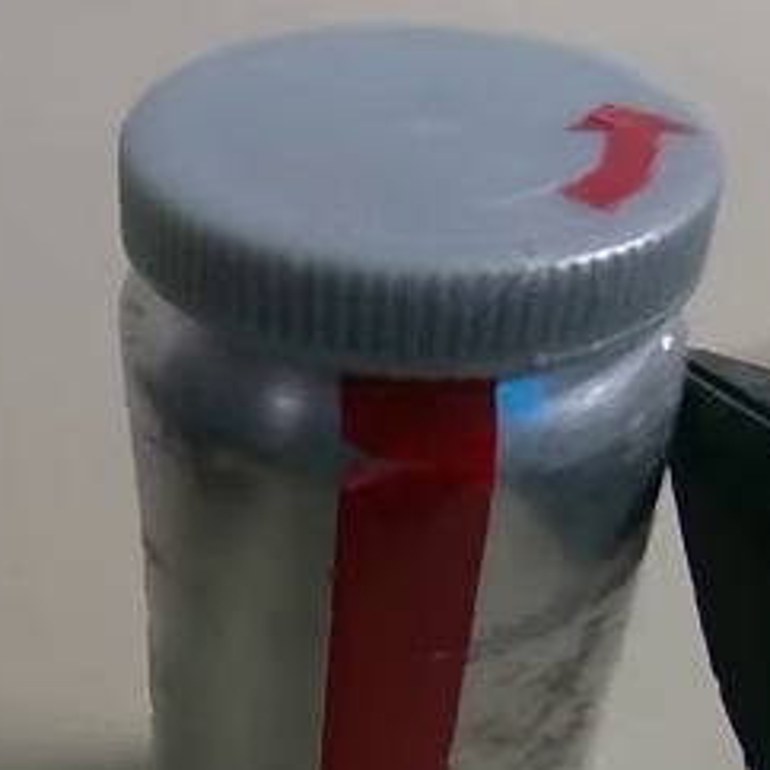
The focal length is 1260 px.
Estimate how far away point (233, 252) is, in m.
0.090
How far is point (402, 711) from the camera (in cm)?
10.6
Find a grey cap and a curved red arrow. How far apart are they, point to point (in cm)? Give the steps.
Grey cap: pixel (367, 198), depth: about 9.1 cm
Curved red arrow: pixel (634, 132), depth: about 9.9 cm
Difference across the image: about 2.3 cm
Depth difference = 9.9 - 9.1 = 0.8 cm
Distance = sqrt(difference across the image^2 + depth difference^2) = sqrt(2.3^2 + 0.8^2) = 2.4 cm
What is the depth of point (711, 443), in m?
0.107
